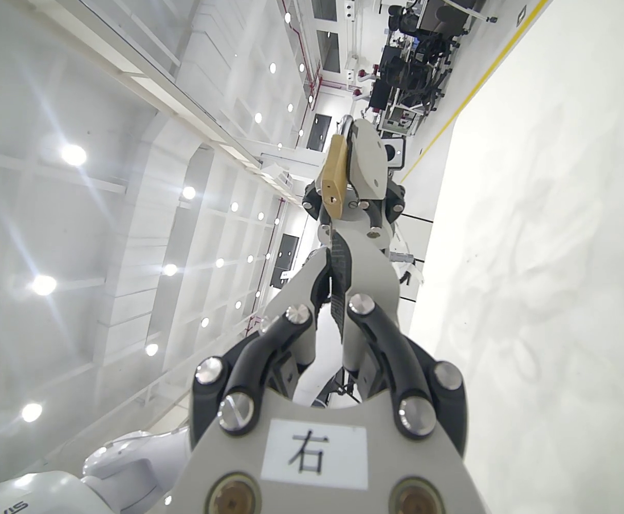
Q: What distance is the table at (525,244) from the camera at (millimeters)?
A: The depth is 256 mm.
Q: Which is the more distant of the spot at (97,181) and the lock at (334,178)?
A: The spot at (97,181), I'd say.
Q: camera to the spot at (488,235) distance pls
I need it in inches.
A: 13.1 in from the camera.
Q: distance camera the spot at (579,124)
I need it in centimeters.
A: 20.3 cm, roughly.
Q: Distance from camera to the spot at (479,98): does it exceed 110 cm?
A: no
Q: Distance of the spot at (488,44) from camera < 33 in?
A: no
